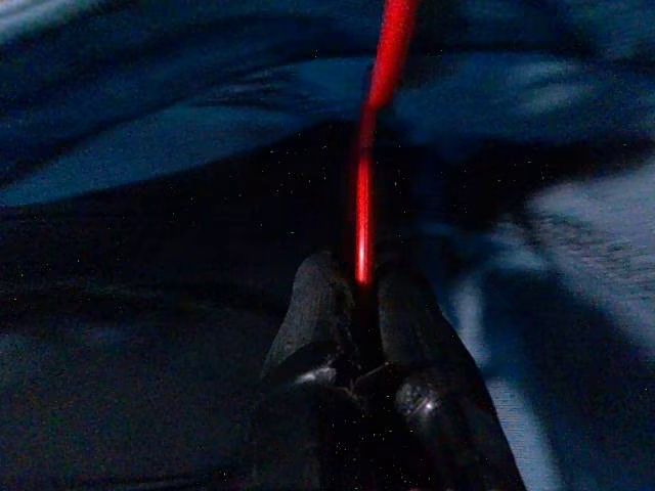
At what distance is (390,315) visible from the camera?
0.072 metres

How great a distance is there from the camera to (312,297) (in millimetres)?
73

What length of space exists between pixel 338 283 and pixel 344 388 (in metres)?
0.021

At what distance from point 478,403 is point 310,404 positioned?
0.024 metres

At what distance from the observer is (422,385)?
2.39 inches

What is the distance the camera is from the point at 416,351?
6.5cm

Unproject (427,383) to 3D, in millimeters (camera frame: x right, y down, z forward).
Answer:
(14, 20, 61)

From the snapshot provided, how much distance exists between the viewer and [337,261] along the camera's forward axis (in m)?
0.082

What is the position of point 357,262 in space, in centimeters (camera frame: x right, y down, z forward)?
(0.6, 0.4, 8.5)

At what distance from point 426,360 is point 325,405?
1.7 centimetres

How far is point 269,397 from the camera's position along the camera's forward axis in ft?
0.202

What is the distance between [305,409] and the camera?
0.188 feet

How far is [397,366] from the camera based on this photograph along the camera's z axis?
0.064 m
